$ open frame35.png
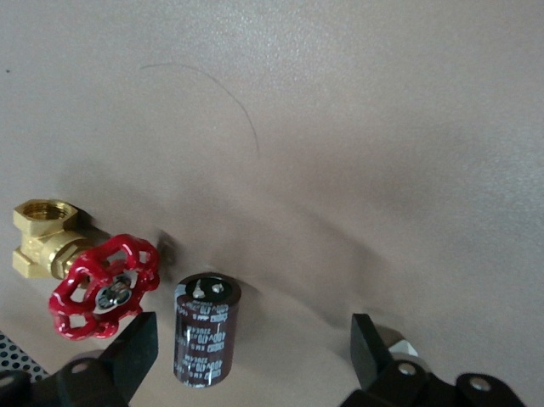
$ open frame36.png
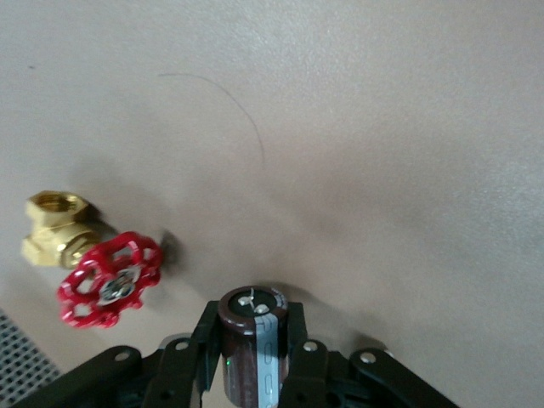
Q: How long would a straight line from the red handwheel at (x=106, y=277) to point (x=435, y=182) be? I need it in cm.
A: 14.5
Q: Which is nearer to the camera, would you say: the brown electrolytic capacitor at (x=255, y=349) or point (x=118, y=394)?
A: point (x=118, y=394)
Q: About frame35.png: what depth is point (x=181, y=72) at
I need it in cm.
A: 14.0
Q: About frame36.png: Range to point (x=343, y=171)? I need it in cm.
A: 14.4
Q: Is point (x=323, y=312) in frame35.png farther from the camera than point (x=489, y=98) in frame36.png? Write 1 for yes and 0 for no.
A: 1
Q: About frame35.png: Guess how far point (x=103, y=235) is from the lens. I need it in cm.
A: 17.4
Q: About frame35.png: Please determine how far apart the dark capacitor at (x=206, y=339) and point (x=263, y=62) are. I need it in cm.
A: 12.0
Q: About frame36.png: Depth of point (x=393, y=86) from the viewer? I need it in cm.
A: 13.0
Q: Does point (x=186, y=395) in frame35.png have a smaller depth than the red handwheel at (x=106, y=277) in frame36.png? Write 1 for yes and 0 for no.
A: 0
